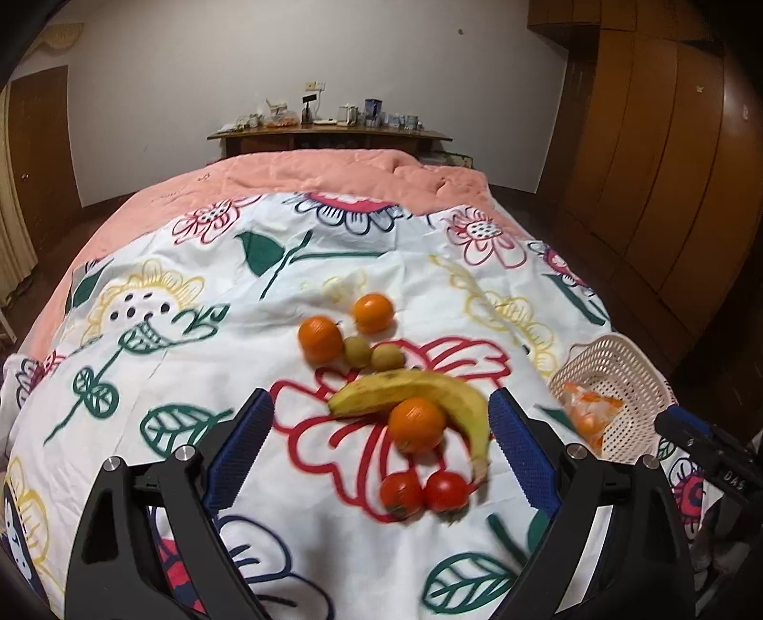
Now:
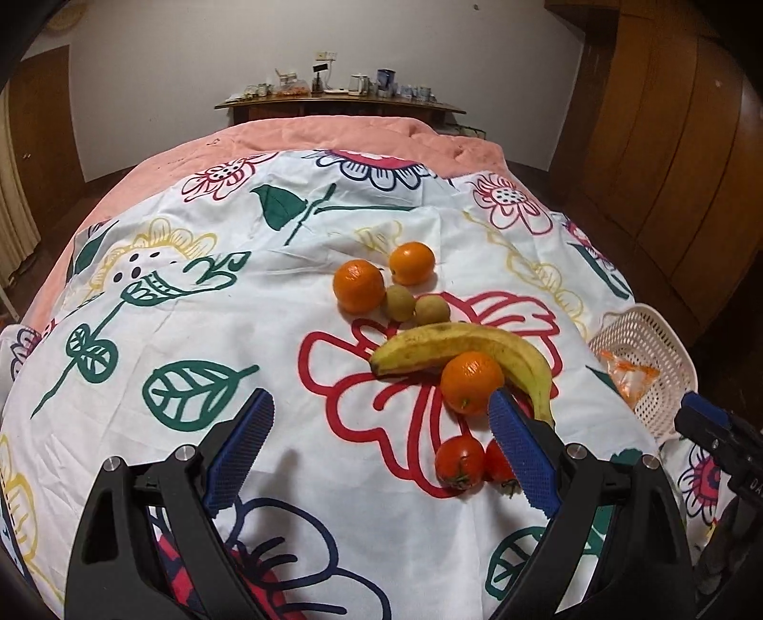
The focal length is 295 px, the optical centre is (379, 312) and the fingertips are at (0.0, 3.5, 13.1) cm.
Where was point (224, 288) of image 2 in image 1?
[206, 339]
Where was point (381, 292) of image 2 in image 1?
[339, 344]
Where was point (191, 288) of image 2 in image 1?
[179, 339]
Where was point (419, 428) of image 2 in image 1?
[368, 463]
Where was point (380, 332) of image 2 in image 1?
[341, 378]
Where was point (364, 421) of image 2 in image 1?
[320, 457]
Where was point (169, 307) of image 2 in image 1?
[160, 357]
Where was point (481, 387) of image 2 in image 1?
[420, 430]
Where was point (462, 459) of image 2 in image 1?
[399, 491]
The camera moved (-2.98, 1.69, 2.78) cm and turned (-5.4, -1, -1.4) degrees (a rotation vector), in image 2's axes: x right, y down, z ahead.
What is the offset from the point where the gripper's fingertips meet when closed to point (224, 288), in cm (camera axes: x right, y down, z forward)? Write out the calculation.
In image 1: (206, 339)
Lens distortion: too large to triangulate
Depth: about 20.4 cm
Right of the camera: about -11.9 cm
Down from the camera: about -1.9 cm
Offset = (right, down, depth) - fingertips = (-11.9, -1.9, 20.4) - (0.0, 3.5, 13.1) = (-11.9, -5.4, 7.3) cm
If I closed now, would that point be between the fingertips? no
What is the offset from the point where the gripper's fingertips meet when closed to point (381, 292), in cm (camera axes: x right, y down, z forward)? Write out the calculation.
In image 1: (339, 344)
Lens distortion: small
With the camera's turn undone = (339, 344) rotated by (5.4, 1, 1.4) degrees = (344, 315)
Parallax in x = 344 - 381 = -37 px
Pixels from centre = 344 - 379 = -35 px
Depth = (focal length * move right - pixels from centre * move ahead) / parallax = (295 * (-2.98) - (-35) * 2.78) / (-37) = (-879.1 - (-97.3)) / (-37) = -781.8 / (-37) = 21.1 cm
Right of the camera = (x - centre x) * depth / focal length = (381 - 379) * 21.1 / 295 = 0.1 cm
Down from the camera = (y - centre y) * depth / focal length = (292 - 312) * 21.1 / 295 = -1.4 cm
Offset = (right, down, depth) - fingertips = (0.1, -1.4, 21.1) - (0.0, 3.5, 13.1) = (0.1, -4.9, 8.0) cm
If I closed now, would that point be between the fingertips? no
